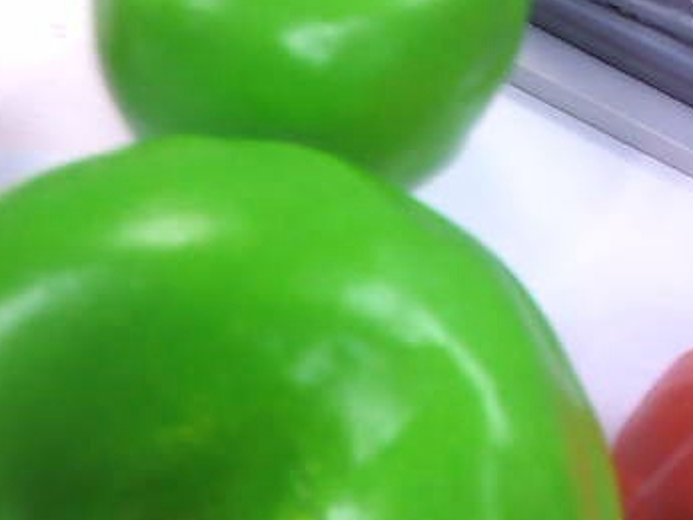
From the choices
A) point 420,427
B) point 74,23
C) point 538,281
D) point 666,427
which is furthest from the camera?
point 74,23

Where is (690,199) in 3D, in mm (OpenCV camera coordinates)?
(77, -14, 208)

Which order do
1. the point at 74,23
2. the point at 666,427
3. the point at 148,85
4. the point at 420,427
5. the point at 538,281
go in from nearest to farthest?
1. the point at 420,427
2. the point at 666,427
3. the point at 148,85
4. the point at 538,281
5. the point at 74,23

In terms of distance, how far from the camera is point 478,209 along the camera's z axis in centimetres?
20.2

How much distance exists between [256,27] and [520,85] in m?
0.098

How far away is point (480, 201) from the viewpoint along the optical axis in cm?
20.3

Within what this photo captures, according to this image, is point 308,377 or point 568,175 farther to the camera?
point 568,175

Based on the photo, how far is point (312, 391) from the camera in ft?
0.242

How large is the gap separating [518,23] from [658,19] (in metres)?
0.058

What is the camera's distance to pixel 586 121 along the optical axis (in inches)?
8.52

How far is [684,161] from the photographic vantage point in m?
0.211

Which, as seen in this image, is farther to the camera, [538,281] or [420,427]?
[538,281]

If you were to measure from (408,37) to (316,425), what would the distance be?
0.086 m

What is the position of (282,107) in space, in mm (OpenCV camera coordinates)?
(-10, -24, 144)

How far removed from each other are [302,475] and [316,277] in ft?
0.052

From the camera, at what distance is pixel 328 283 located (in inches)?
2.92

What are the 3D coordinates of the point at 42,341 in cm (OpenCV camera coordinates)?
(-2.4, 0.6, 7.0)

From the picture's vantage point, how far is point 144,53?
0.147 m

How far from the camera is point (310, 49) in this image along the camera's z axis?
141mm

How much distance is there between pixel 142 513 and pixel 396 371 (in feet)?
0.080

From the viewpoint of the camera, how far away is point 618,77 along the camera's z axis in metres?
0.218

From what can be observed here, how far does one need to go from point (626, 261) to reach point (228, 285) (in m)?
0.143

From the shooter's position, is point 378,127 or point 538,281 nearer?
point 378,127
